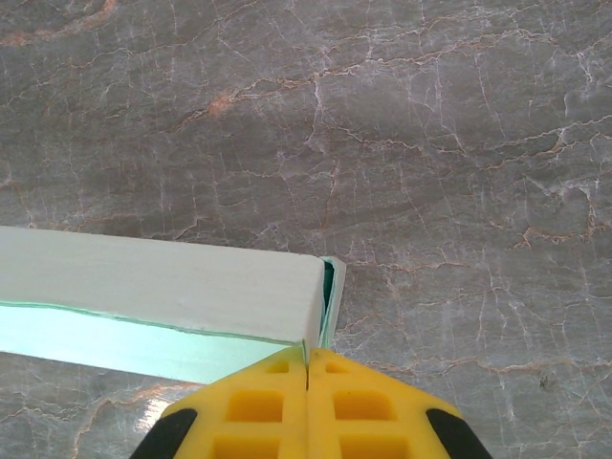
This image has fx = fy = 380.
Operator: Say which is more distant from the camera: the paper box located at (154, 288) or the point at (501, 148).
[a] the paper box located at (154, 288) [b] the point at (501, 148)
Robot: b
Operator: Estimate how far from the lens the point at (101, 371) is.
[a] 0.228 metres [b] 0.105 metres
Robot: a
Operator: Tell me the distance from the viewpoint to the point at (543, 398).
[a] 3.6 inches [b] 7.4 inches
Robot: b
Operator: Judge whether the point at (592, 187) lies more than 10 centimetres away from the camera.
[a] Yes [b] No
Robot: a
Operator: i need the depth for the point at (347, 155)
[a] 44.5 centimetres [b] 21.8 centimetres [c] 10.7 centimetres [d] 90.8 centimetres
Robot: b
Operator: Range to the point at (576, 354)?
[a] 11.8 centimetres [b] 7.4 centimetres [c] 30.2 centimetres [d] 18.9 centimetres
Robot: d
